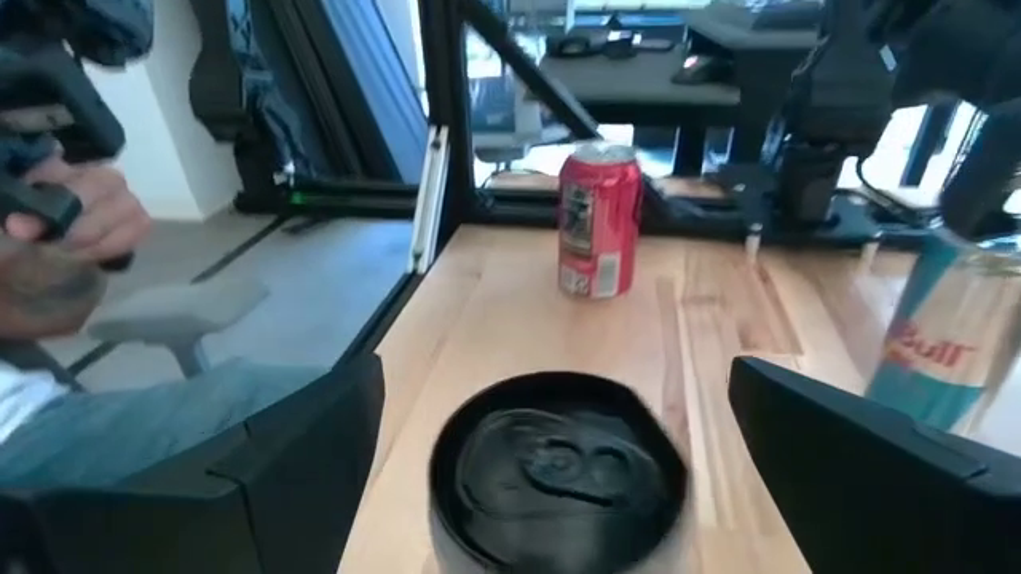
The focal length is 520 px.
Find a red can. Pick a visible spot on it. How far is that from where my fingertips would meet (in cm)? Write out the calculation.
Where the fingertips would meet: pixel (572, 380), depth: about 10.9 cm
Red can: pixel (600, 172), depth: about 38.2 cm
Forward = object depth - fingertip depth = 38.2 - 10.9 = 27.3 cm
Right of the fingertips: about 4.7 cm
Down from the fingertips: about -10.6 cm
Distance = sqrt(forward^2 + right^2 + down^2) = sqrt(27.3^2 + 4.7^2 + (-10.6)^2) = 29.7 cm
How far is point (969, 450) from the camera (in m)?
0.068
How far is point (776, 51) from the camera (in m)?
0.775
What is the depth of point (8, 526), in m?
0.035
